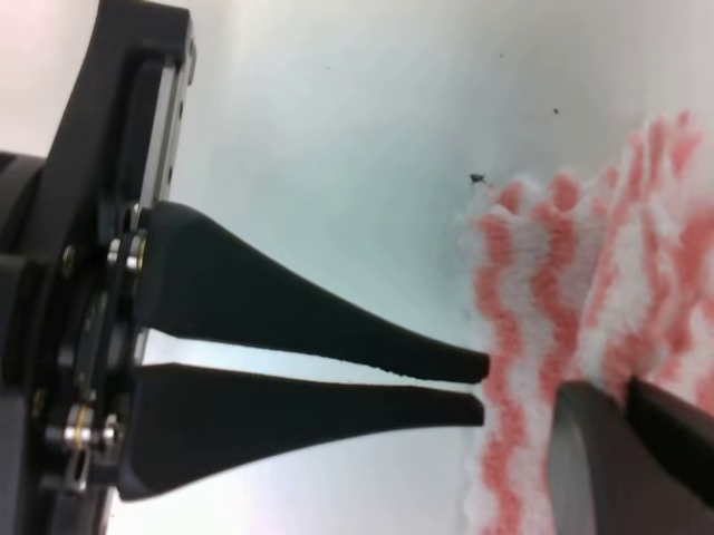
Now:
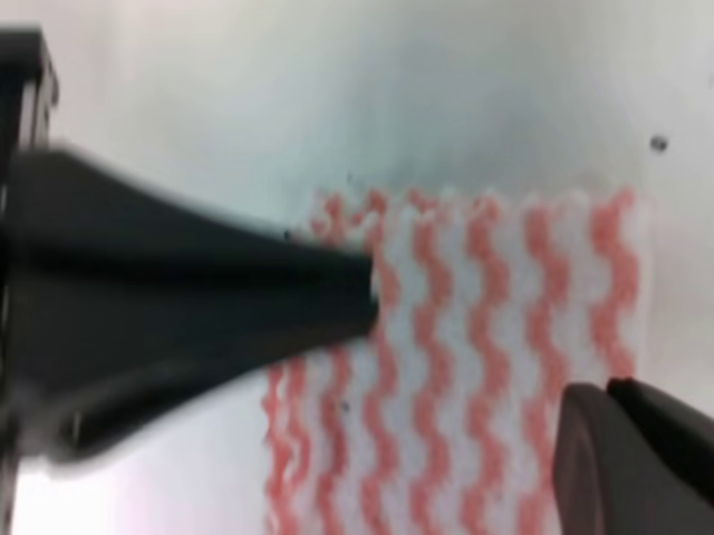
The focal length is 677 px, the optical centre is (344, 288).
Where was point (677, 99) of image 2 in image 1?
out of view
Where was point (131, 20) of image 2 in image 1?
out of view
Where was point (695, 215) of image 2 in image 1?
out of view
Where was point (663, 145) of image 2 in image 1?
out of view
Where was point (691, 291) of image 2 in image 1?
out of view
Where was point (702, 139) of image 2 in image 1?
out of view
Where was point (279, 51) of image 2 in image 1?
out of view
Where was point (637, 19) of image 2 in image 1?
out of view
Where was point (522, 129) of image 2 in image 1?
out of view
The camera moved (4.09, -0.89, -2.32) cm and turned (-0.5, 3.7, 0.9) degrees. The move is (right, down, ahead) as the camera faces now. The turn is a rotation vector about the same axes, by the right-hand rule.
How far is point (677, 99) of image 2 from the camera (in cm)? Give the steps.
In image 1: out of view, so can't triangulate
Depth by eye ≈ 15.5 cm
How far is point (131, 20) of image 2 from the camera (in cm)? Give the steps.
In image 1: out of view, so can't triangulate
Depth by eye ≈ 21.4 cm
